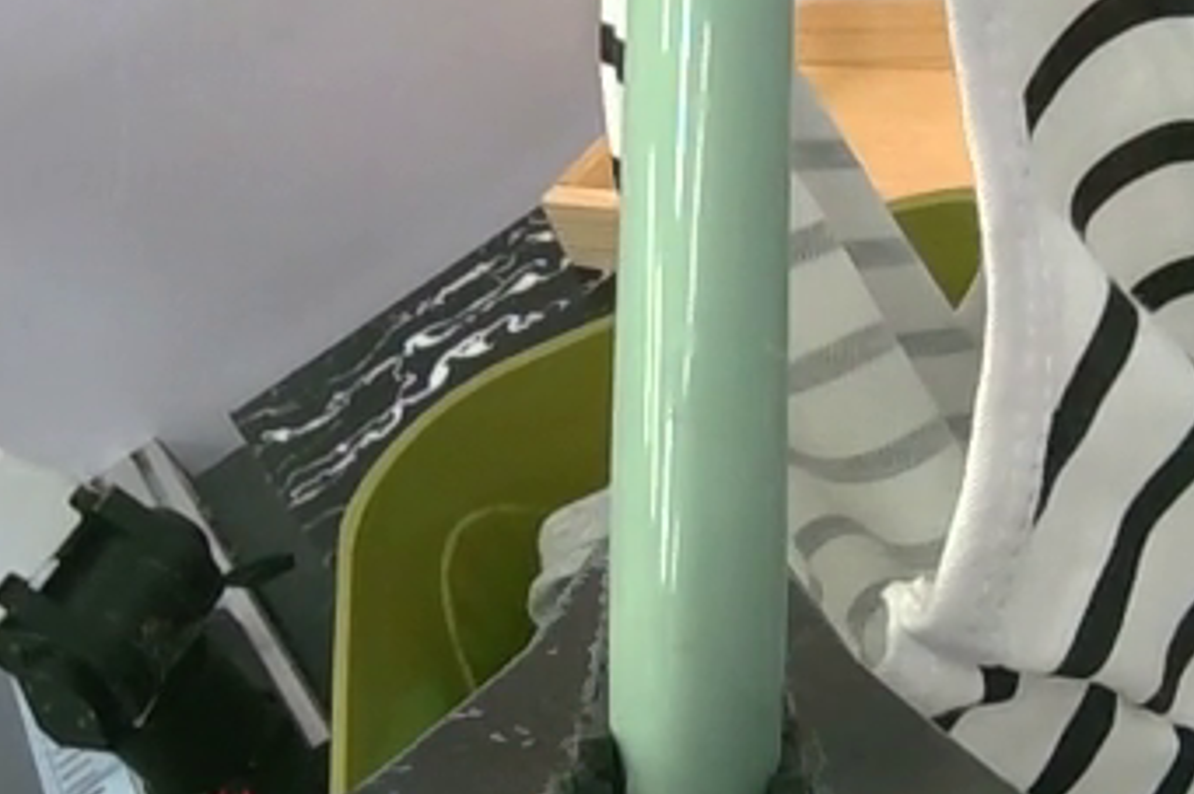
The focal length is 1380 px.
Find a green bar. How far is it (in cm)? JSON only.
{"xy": [702, 386], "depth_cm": 8.5}
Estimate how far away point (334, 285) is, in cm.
89.9
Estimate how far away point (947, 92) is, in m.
0.853
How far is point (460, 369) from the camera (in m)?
0.821
